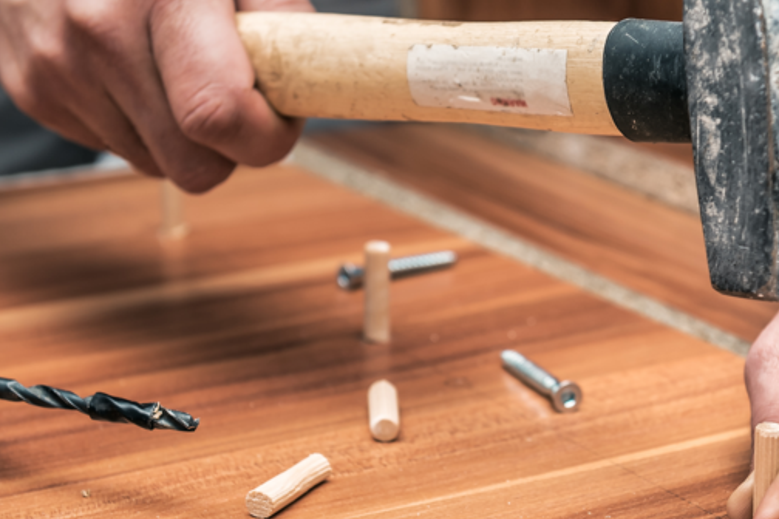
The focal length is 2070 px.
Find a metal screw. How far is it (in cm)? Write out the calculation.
Location: (398, 269)
Edges: (334, 281), (455, 257)
Size in pixels = sqrt((455 - 334)^2 + (281 - 257)^2) = 123 px
True size: about 3.9 cm
Depth = focal length * true size / size in pixels = 2070 * 3.9 / 123 = 65.6 cm
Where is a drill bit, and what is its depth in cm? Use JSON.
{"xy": [76, 402], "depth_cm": 53.2}
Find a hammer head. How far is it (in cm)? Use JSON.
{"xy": [761, 51], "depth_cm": 46.5}
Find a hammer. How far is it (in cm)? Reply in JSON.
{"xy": [639, 65], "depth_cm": 50.1}
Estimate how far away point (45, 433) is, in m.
0.55
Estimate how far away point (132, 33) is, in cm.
61.1
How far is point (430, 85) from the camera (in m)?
0.55
